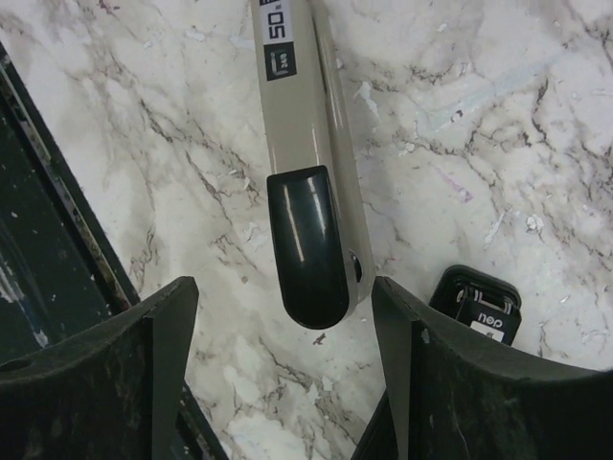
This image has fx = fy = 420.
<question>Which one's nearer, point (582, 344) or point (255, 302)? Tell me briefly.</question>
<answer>Point (582, 344) is closer to the camera.</answer>
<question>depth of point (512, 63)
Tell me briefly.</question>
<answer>185mm from the camera.</answer>
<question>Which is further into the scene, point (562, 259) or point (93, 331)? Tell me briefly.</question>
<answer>Point (562, 259).</answer>
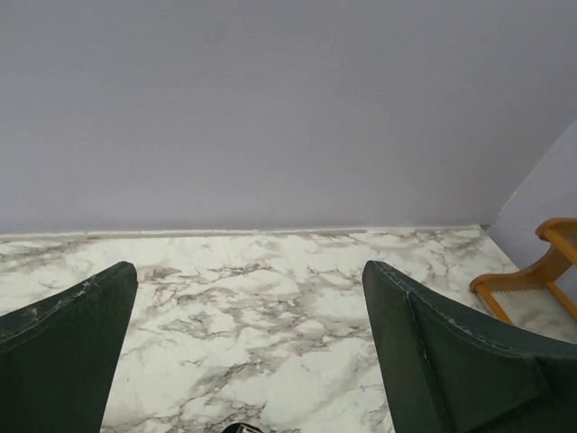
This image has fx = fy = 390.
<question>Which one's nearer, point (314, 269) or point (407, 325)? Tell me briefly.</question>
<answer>Point (407, 325) is closer to the camera.</answer>
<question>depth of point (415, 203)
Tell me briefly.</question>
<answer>772mm from the camera.</answer>
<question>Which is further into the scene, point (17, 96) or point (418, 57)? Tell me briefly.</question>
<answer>Point (418, 57).</answer>
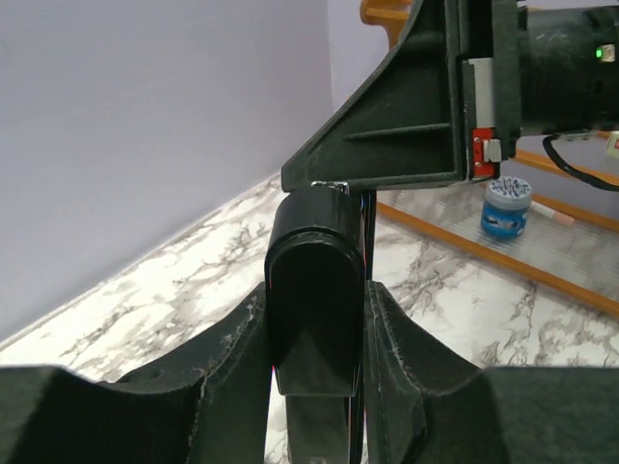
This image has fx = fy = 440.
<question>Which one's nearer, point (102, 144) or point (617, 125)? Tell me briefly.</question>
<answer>Point (617, 125) is closer to the camera.</answer>
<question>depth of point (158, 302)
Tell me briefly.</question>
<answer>617mm from the camera.</answer>
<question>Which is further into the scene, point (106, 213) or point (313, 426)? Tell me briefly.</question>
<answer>Point (106, 213).</answer>
